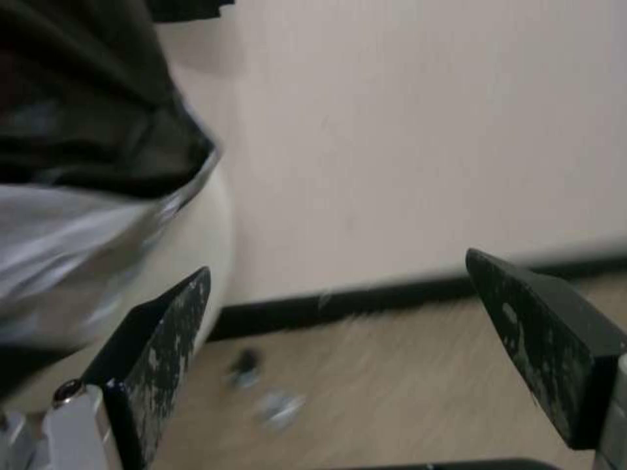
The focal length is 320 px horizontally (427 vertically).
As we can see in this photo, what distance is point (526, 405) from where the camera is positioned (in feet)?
1.223

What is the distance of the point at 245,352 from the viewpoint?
532 mm

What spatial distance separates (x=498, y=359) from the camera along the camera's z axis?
0.414 metres

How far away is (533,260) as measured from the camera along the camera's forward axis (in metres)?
0.506

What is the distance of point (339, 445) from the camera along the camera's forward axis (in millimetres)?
400
